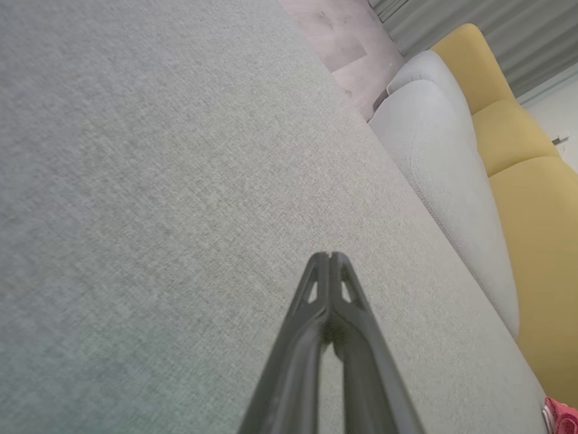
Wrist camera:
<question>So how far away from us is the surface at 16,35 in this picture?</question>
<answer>About 0.139 m.</answer>
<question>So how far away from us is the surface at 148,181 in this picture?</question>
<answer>About 0.148 m.</answer>
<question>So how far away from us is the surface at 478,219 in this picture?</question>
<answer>About 0.689 m.</answer>
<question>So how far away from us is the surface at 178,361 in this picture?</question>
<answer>About 0.125 m.</answer>
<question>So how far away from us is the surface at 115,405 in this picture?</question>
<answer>About 0.108 m.</answer>
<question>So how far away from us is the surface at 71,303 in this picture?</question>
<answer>About 0.113 m.</answer>
